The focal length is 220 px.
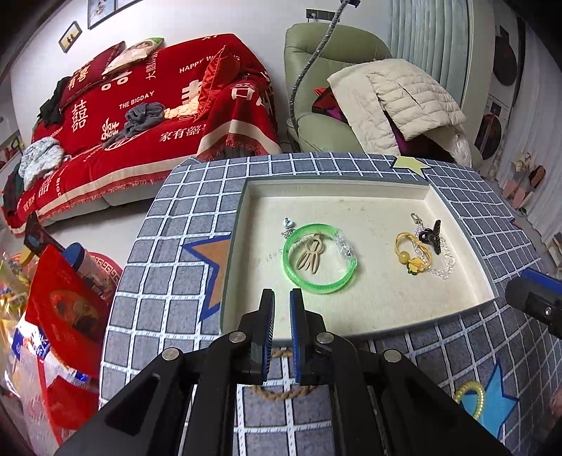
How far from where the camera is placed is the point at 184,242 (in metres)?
0.252

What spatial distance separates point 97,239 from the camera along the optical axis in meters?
0.995

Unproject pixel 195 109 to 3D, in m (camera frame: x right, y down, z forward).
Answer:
(-0.498, -0.735, 0.990)

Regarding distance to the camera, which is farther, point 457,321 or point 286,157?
point 286,157

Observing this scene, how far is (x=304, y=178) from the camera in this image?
286 mm

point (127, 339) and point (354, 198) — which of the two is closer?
point (127, 339)

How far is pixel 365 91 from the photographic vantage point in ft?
1.843

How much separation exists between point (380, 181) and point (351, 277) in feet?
0.525

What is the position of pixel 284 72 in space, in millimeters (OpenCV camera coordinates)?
(5, -1191, 1197)

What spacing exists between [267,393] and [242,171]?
33.0cm

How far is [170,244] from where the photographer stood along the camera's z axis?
0.249m

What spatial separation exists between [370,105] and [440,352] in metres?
0.691

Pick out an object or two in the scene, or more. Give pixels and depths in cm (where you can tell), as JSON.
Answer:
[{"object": "small silver charm", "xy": [289, 223], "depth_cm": 26.0}, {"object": "brown braided ring", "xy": [281, 389]}, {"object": "red-covered sofa", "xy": [158, 105], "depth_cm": 98.0}, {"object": "cream quilted jacket", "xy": [404, 95], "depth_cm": 48.6}, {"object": "checked cloth", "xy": [165, 281], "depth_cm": 21.4}, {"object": "tray", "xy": [412, 321]}]

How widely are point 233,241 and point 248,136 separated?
71.6cm

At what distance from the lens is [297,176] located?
28.4cm

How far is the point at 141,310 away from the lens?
0.189 m

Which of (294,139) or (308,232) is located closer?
(308,232)

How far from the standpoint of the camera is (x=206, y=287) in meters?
0.212
